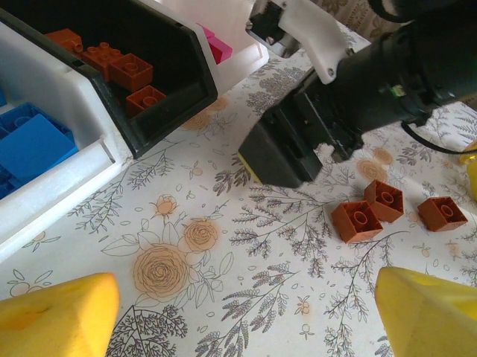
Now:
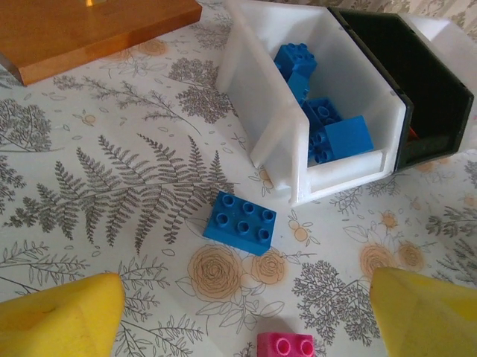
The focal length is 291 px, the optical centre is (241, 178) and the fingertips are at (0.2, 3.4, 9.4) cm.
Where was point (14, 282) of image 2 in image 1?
out of view
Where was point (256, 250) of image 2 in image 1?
out of view
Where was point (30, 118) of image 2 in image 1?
out of view
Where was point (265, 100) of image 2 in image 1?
out of view
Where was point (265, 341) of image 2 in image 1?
out of view
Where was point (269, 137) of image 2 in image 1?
out of view
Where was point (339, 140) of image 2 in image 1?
[19, 159]
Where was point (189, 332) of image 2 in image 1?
out of view
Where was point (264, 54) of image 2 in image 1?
out of view
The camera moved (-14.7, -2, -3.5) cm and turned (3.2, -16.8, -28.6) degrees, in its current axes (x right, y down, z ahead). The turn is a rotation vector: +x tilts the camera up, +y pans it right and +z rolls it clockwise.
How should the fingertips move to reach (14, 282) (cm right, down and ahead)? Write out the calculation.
Same point in image 1: out of view, so can't triangulate
Depth by eye ≈ 16.8 cm
Right of the camera = (x - centre x) · depth / focal length = (14 - 241) · 16.8 / 291 = -13.1 cm
Down from the camera = (y - centre y) · depth / focal length = (282 - 178) · 16.8 / 291 = 6.0 cm
Offset = (right, down, depth) - fingertips = (-13.1, 6.0, 16.8) - (0.2, 3.4, 9.4) = (-13.3, 2.6, 7.4) cm
Between the fingers? no
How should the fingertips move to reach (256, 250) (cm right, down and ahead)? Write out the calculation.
Same point in image 1: out of view, so can't triangulate
Depth by eye ≈ 21.5 cm
Right of the camera = (x - centre x) · depth / focal length = (256 - 241) · 21.5 / 291 = 1.1 cm
Down from the camera = (y - centre y) · depth / focal length = (250 - 178) · 21.5 / 291 = 5.3 cm
Offset = (right, down, depth) - fingertips = (1.1, 5.3, 21.5) - (0.2, 3.4, 9.4) = (0.9, 1.9, 12.1) cm
Between the fingers? no
